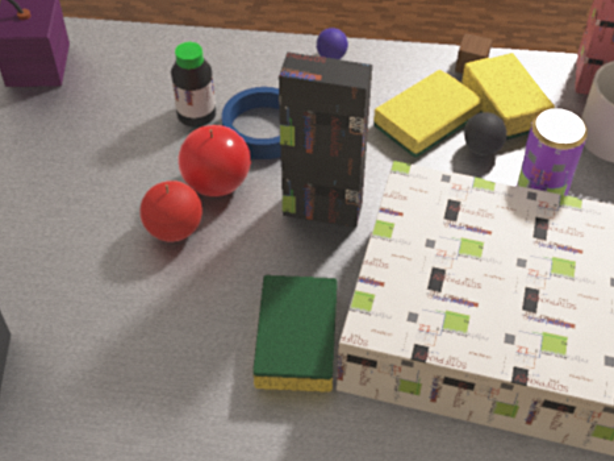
**Give an estimate of the distance between the bottle at (192, 86) and the point at (498, 104). Use a full sentence.**
The estimated distance from the point at (498, 104) to the bottle at (192, 86) is 34 centimeters.

**Give an estimate of the distance between the box at (504, 308) and the ball at (485, 133). Use a full sentence.**
The estimated distance from the ball at (485, 133) to the box at (504, 308) is 26 centimeters.

**Give an estimate of the distance between the point at (297, 347) and the point at (296, 108). Use a full sentence.**
The estimated distance from the point at (296, 108) to the point at (297, 347) is 22 centimeters.

**Give an estimate of the distance between the point at (450, 356) and the point at (218, 70). Use a full sentence.**
The estimated distance from the point at (218, 70) to the point at (450, 356) is 52 centimeters.

**Give an estimate of the distance between the point at (442, 289) and the point at (254, 369). Use a full sentence.**
The estimated distance from the point at (254, 369) to the point at (442, 289) is 18 centimeters.

**From the camera's point of view, which is nearer: the box at (504, 308) or the bottle at (192, 86)? Use a full sentence.**
Of the box at (504, 308) and the bottle at (192, 86), the one in front from the camera's view is the box.

